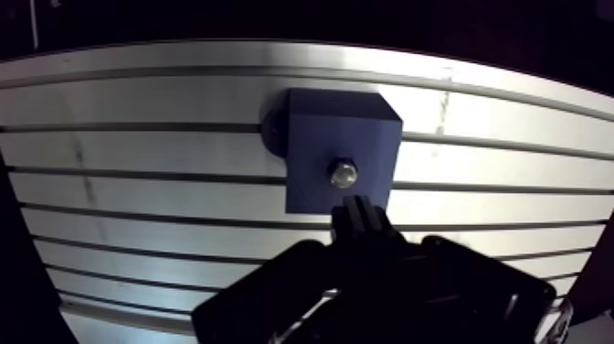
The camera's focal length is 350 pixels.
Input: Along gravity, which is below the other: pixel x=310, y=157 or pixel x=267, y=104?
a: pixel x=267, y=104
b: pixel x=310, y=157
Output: a
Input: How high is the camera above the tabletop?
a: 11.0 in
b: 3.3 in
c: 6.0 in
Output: a
